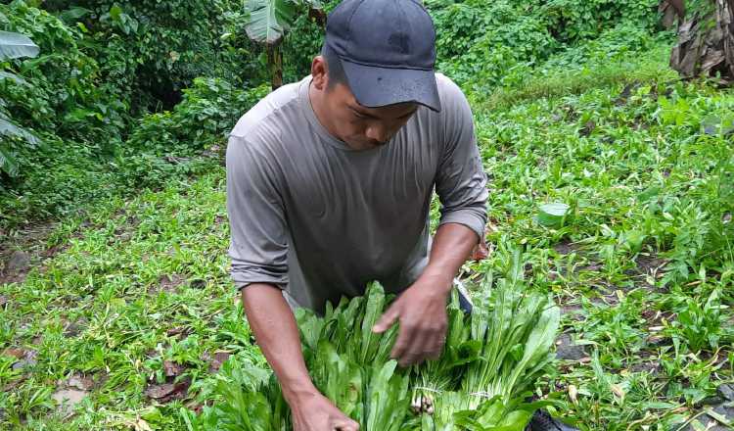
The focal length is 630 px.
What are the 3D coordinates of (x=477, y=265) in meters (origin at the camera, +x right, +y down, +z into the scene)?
(0.68, 0.31, 3.89)

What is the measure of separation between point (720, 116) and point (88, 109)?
7.67 meters

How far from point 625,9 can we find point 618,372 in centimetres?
902

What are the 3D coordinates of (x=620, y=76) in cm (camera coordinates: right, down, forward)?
(271, -148, 674)

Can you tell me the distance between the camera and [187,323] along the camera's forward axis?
3947 millimetres

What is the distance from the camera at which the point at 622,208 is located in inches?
155

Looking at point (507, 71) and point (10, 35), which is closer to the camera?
point (10, 35)

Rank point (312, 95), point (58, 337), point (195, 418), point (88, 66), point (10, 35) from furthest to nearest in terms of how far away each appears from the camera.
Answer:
point (88, 66) > point (10, 35) > point (58, 337) > point (195, 418) > point (312, 95)

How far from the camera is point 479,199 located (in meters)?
2.21

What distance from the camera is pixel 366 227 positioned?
7.00 feet

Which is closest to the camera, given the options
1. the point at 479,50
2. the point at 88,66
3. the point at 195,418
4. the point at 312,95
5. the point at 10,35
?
the point at 312,95

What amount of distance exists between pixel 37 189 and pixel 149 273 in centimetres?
283

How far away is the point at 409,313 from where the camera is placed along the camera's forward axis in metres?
1.88

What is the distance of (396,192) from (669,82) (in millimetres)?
4841

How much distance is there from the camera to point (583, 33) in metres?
10.1

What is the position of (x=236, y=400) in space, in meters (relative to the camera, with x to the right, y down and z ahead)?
(-0.40, 0.57, 1.95)

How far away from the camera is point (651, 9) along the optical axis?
32.5 feet

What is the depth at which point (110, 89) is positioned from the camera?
920 cm

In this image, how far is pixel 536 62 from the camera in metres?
9.74

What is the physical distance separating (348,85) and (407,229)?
2.41ft

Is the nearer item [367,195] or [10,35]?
[367,195]

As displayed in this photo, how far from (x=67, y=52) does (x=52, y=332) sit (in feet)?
16.5

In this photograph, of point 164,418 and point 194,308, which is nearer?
point 164,418
